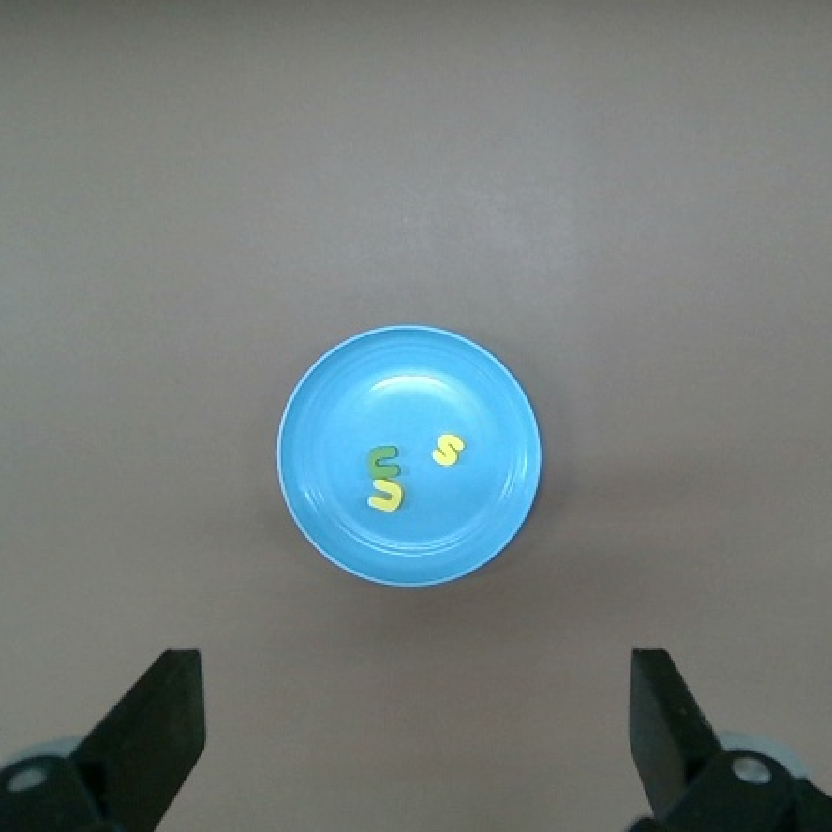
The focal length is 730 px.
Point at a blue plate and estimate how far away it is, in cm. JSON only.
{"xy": [411, 373], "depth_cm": 55.9}
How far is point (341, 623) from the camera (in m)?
0.581
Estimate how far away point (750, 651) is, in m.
0.574
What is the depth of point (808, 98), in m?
0.543
